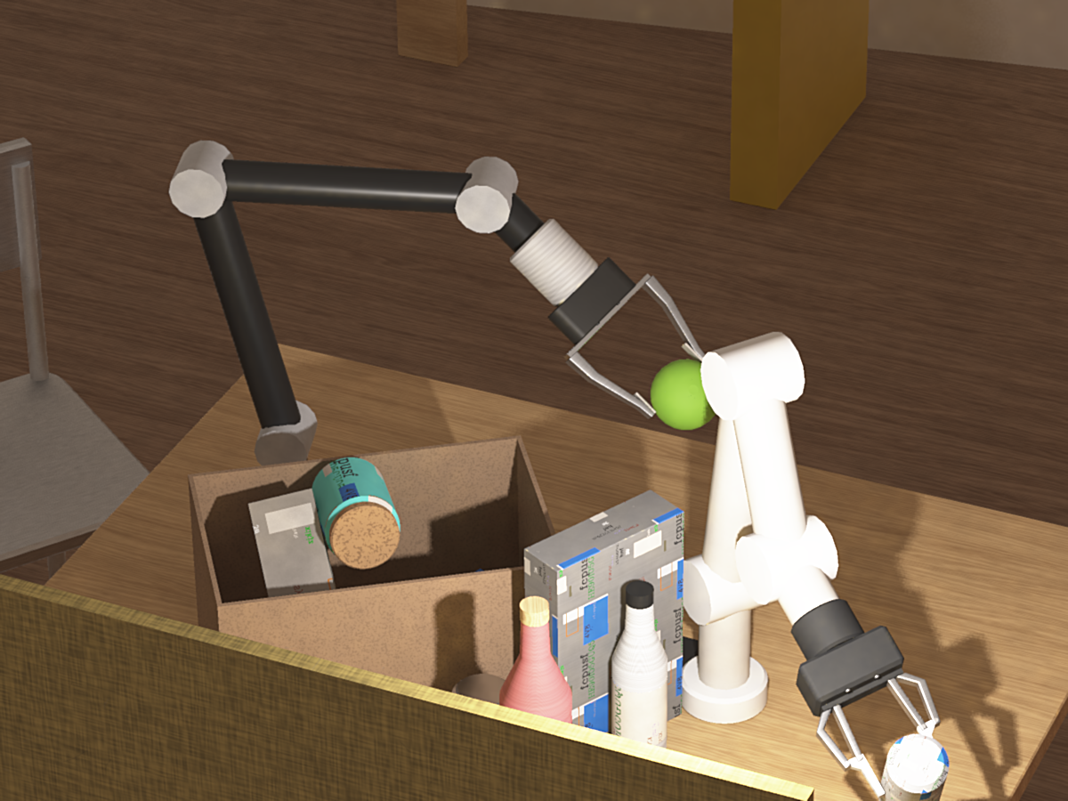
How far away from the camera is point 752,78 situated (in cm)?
711.9

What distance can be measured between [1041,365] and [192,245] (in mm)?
1528

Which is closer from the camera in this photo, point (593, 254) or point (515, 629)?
point (515, 629)

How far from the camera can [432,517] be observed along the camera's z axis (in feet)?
15.072

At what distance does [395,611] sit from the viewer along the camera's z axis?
433.8cm

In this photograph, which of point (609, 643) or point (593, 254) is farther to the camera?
point (593, 254)

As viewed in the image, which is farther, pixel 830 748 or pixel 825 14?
pixel 825 14

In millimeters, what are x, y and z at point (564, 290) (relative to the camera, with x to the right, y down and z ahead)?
(35, -125, 4570)

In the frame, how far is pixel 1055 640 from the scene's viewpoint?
4.592 m

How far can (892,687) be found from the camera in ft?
13.759

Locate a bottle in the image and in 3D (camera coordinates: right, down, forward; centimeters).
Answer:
(640, 673), at (11.4, 29.3, 431.4)

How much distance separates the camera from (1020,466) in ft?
21.442

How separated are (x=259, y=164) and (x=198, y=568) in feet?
1.513

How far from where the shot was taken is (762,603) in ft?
13.930

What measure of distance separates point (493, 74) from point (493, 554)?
316.1 centimetres

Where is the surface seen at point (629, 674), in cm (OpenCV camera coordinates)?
(10.3, 29.4, 431.6)

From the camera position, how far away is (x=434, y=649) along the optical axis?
437.5 centimetres

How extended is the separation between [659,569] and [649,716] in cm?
15.9
